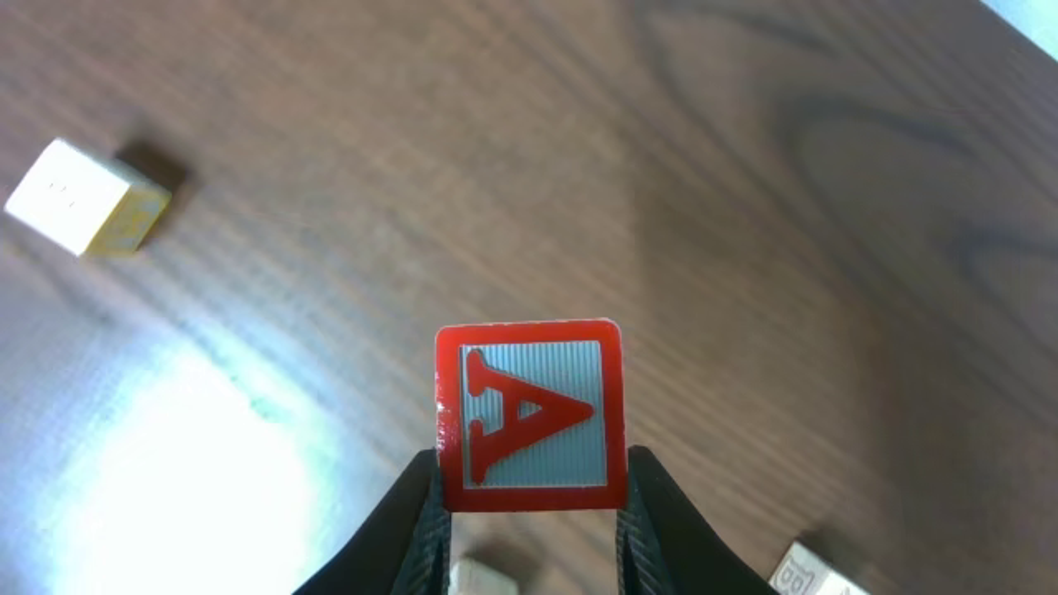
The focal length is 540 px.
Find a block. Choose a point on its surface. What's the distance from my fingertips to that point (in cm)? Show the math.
Where the fingertips would meet: pixel (522, 491), depth: about 9.5 cm
Block: pixel (86, 200), depth: about 19.3 cm
Forward = object depth - fingertip depth = 19.3 - 9.5 = 9.8 cm
Right of the fingertips: about -15.8 cm
Down from the fingertips: about -6.9 cm
Total distance = sqrt(forward^2 + right^2 + down^2) = sqrt(9.8^2 + (-15.8)^2 + (-6.9)^2) = 19.8 cm
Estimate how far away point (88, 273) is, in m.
0.221
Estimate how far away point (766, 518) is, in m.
0.258
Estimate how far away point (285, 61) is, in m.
0.228
